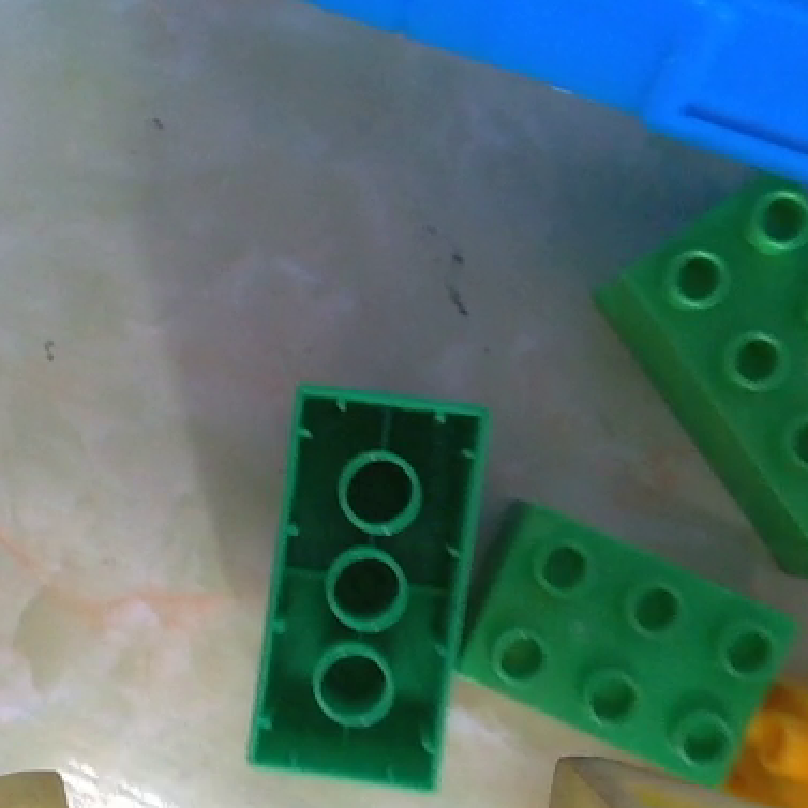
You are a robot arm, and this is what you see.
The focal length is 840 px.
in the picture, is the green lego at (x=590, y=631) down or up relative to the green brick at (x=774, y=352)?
Down.
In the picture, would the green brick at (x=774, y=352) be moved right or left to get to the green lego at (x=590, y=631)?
Left.
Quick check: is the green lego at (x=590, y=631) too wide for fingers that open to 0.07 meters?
No.
